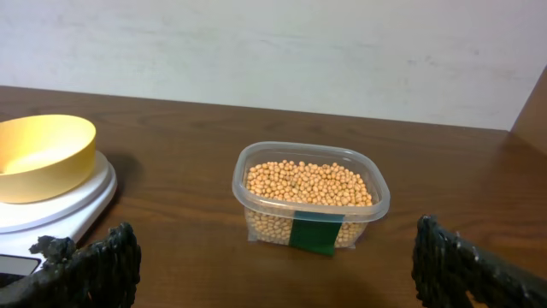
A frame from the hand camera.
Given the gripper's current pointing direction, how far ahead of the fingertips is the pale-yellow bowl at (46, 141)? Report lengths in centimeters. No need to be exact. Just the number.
23
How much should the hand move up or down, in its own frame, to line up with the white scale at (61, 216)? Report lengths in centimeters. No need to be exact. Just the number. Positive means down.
10
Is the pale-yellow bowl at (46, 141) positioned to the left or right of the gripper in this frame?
left
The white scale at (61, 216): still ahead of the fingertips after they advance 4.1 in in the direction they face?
Yes
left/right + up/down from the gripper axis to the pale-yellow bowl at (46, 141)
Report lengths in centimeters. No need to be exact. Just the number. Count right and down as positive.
-27, 5
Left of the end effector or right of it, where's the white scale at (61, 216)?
left
